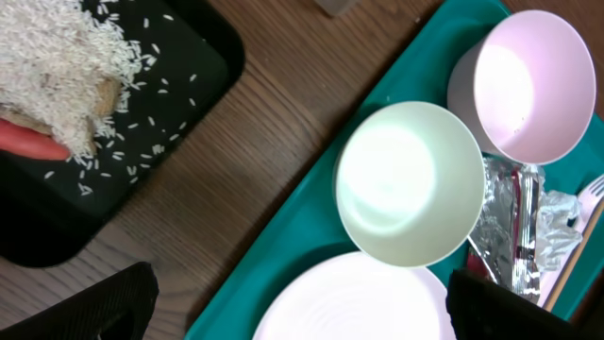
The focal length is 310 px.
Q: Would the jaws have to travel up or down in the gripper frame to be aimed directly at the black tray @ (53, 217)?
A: down
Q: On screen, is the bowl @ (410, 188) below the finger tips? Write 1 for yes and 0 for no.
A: 0
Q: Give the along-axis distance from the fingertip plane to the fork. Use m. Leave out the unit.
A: 0.198
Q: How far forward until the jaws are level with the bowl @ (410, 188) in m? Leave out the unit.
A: 0.156
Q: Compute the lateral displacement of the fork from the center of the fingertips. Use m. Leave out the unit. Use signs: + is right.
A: 0.295
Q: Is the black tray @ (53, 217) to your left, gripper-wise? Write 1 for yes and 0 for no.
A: 1
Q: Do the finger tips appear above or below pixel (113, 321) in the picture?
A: above
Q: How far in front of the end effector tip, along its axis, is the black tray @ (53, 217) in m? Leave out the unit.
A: 0.099
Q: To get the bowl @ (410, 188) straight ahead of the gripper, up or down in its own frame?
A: down
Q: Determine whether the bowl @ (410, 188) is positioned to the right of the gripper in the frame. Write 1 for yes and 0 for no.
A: 1
